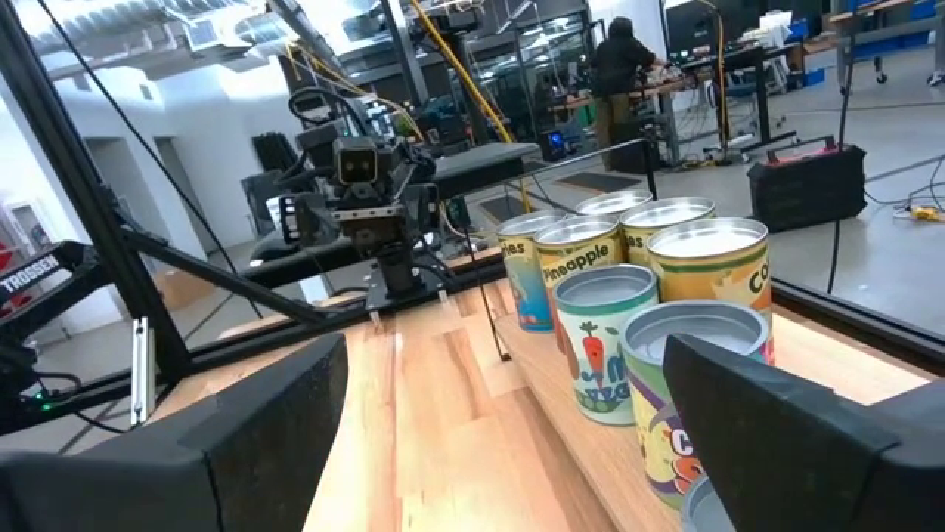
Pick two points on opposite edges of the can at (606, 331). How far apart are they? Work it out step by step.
Physical span ≈ 10.1 cm
Edge pixels: (606, 266), (606, 423)
Span in pixels = 423 − 266 = 157 px
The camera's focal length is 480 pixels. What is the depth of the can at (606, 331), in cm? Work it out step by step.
Distance = focal length × physical span ÷ span in pixels = 480 × 10.1 ÷ 157 = 30.9 cm
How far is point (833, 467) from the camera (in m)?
0.064
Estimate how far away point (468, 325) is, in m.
0.612
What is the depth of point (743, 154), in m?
3.896
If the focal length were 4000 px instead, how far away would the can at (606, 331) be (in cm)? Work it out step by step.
Distance = focal length × physical span ÷ span in pixels = 4000 × 10.1 ÷ 157 = 257.3 cm
